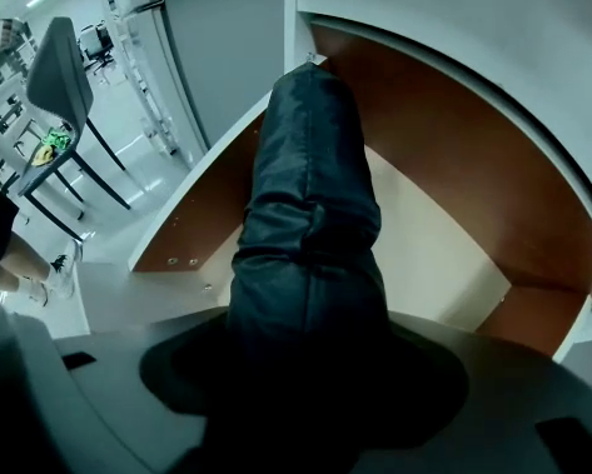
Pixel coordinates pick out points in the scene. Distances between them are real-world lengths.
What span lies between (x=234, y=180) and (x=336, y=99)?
11.8cm

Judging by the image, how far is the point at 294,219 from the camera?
9.7cm

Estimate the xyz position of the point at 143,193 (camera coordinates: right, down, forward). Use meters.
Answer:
(-0.878, -0.227, 0.901)

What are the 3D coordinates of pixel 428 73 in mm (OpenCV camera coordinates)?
(76, -92, 69)

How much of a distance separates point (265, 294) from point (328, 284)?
0.03 meters

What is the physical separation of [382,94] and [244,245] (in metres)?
0.15

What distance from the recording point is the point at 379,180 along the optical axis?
199mm

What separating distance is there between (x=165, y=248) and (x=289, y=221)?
0.16m

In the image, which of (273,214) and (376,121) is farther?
(376,121)

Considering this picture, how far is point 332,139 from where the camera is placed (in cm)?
10.5

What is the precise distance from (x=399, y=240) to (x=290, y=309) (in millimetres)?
159

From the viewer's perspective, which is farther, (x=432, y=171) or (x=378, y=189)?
(x=378, y=189)

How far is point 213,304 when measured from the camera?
23.5 cm

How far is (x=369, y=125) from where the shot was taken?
165mm

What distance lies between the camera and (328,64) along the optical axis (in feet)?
0.40

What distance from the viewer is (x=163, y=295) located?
18.2cm

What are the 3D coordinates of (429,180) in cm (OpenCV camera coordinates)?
(13.6, -5.5, 16.0)

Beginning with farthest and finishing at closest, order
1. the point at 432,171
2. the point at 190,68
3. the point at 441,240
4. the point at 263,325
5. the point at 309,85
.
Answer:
the point at 190,68, the point at 441,240, the point at 432,171, the point at 309,85, the point at 263,325

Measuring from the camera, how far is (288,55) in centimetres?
12.0

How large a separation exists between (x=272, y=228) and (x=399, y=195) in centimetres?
16.5

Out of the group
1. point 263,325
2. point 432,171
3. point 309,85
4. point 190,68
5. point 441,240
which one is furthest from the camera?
point 190,68

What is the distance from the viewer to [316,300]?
85mm
